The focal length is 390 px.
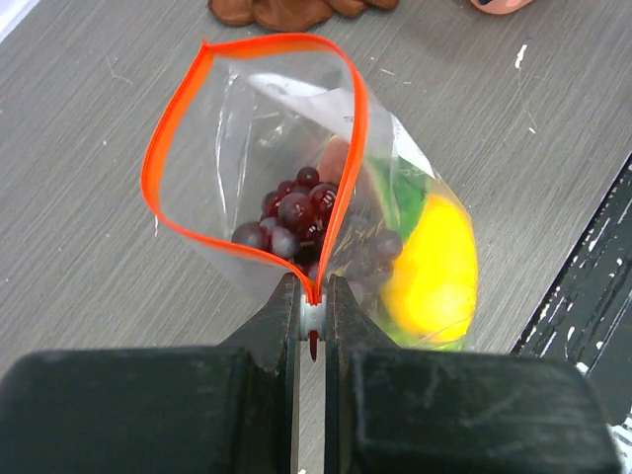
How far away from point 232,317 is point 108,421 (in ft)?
1.234

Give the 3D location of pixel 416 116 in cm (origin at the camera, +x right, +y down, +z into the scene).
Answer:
(11.1, -13.6, 42.8)

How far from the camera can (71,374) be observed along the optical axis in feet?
0.109

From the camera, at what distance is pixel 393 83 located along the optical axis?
438mm

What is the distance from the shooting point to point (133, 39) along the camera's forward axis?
47.5 cm

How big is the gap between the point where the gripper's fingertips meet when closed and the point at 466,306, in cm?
13.8

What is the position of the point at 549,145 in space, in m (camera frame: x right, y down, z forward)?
(0.250, -0.100, 0.411)

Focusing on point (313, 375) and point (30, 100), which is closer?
point (313, 375)

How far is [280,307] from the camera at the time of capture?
0.109 metres

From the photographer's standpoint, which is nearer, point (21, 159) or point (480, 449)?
point (480, 449)

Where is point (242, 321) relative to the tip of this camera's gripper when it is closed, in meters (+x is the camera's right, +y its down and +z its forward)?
(-0.073, 0.067, 0.244)

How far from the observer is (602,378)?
0.358m

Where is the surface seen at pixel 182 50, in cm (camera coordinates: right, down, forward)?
(-16.3, -22.8, 46.6)

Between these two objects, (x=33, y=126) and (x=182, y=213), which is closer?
(x=182, y=213)

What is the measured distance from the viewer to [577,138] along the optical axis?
410 millimetres

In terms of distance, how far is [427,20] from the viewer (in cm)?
45.2

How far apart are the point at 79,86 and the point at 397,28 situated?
0.389 meters

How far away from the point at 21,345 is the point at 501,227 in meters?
0.516

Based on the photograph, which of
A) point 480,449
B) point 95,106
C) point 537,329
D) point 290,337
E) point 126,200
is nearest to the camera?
point 480,449

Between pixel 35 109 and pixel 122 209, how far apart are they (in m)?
0.180

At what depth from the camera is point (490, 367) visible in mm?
33

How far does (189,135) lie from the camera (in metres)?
0.439

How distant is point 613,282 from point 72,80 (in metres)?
0.643

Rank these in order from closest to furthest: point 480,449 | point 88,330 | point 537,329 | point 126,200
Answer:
point 480,449, point 537,329, point 88,330, point 126,200

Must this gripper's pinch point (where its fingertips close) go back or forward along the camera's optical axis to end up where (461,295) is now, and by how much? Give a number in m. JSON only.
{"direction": "forward", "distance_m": 0.094}

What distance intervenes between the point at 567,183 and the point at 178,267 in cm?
41.8

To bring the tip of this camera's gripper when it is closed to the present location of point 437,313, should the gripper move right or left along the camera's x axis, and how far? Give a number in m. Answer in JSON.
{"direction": "right", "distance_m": 0.077}
